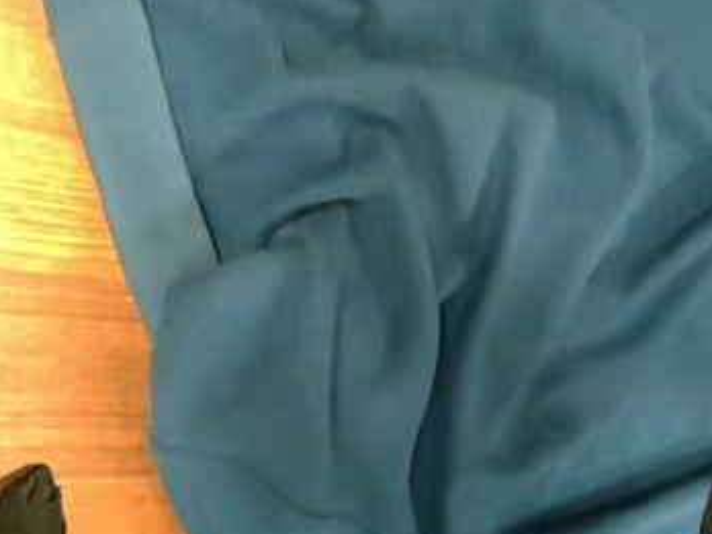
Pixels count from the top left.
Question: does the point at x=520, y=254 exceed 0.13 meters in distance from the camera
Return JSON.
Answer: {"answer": true}

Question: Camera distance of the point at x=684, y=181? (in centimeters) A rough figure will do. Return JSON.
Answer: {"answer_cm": 37}

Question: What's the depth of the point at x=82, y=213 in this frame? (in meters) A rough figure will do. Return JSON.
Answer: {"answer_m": 0.25}

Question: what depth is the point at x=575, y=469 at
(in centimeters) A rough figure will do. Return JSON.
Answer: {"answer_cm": 37}

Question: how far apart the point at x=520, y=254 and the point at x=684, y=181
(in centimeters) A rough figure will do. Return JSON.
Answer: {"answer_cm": 14}

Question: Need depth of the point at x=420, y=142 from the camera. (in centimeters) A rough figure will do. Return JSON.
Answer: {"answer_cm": 26}

